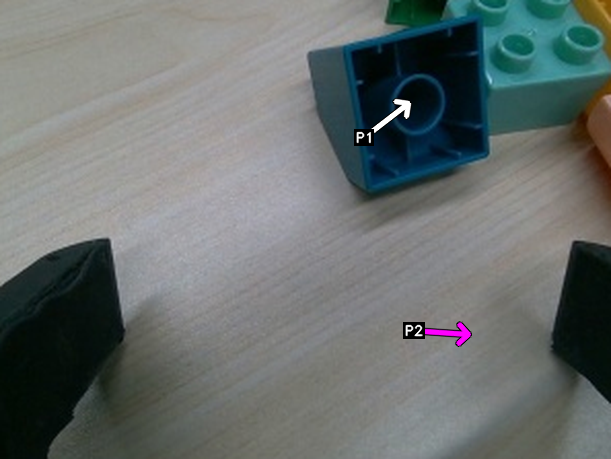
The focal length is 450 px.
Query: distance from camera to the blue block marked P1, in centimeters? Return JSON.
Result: {"estimate_cm": 10.7}
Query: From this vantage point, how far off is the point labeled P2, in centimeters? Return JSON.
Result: {"estimate_cm": 9.6}
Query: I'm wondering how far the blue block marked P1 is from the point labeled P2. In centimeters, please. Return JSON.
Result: {"estimate_cm": 5.4}
